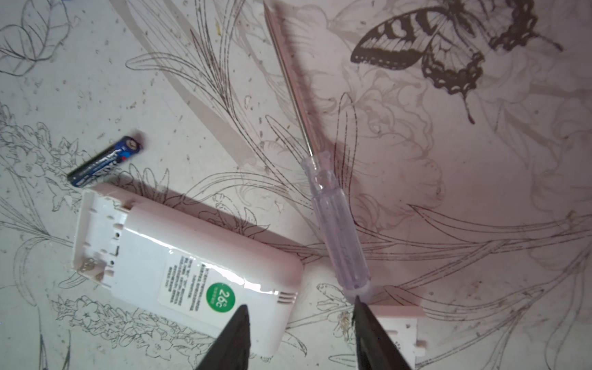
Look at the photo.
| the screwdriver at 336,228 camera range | 0.13m. |
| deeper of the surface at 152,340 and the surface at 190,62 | The surface at 152,340. |
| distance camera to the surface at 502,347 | 0.12m. |
